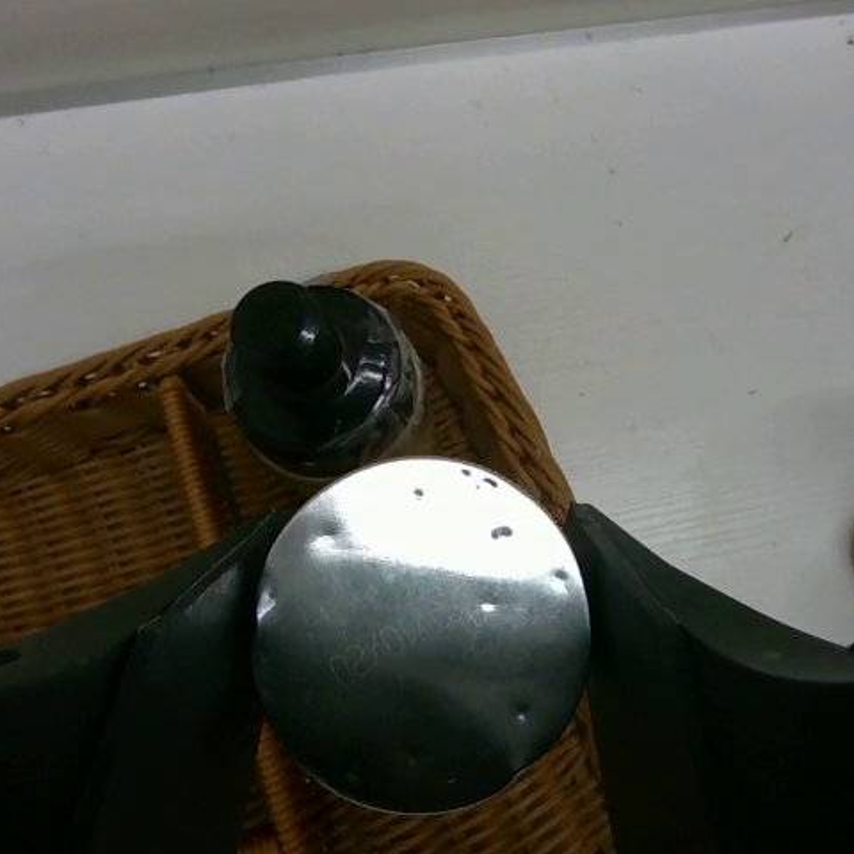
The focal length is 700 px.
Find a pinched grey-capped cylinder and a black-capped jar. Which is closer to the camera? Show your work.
Pinched grey-capped cylinder: at (422, 630), depth ≈ 10.9 cm
Black-capped jar: at (315, 374), depth ≈ 19.3 cm
Depths: 10.9 < 19.3
Closer: pinched grey-capped cylinder
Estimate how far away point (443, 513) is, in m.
0.114
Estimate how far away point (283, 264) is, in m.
0.353
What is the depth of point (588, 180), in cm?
36.9
